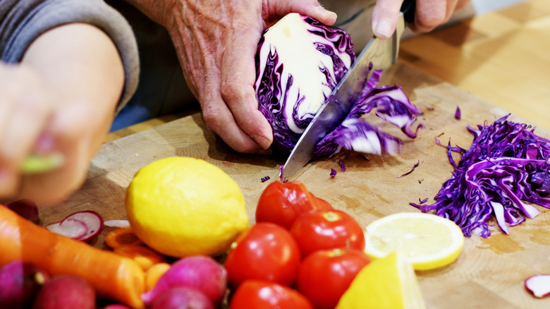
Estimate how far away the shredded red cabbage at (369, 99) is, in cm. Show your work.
Endpoints: (382, 72), (315, 158)
True size: about 8.2 cm
Apparent size = sqrt((382 - 315)^2 + (158 - 72)^2) = 109 px
Focal length: about 1220 px
Distance = focal length * true size / apparent size = 1220 * 8.2 / 109 = 91.8 cm
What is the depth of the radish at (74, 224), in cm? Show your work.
Endpoints: (46, 227), (103, 221)
True size: about 3.7 cm
Apparent size = sqrt((103 - 46)^2 + (227 - 221)^2) = 57 px
Distance = focal length * true size / apparent size = 1220 * 3.7 / 57 = 79.2 cm
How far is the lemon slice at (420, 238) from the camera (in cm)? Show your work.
Endpoints: (365, 241), (464, 241)
True size: about 6.3 cm
Apparent size = 464 - 365 = 99 px
Distance = focal length * true size / apparent size = 1220 * 6.3 / 99 = 77.6 cm
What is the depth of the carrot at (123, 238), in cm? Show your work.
Endpoints: (104, 241), (137, 236)
True size: about 2.1 cm
Apparent size = sqrt((137 - 104)^2 + (241 - 236)^2) = 33 px
Distance = focal length * true size / apparent size = 1220 * 2.1 / 33 = 77.6 cm
